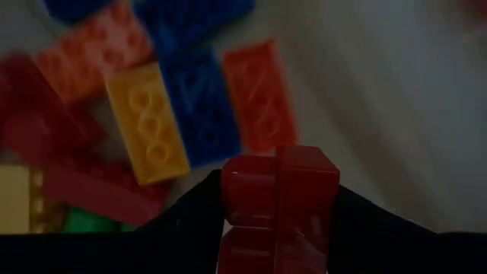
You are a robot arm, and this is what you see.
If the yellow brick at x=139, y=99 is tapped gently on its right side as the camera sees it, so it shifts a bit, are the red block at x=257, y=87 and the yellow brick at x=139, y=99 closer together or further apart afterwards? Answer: further apart
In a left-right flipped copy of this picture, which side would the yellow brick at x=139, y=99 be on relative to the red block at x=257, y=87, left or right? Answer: right
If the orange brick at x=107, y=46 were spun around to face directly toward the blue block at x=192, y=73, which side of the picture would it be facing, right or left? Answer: right
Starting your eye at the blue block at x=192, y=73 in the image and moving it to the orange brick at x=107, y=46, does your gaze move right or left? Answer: left
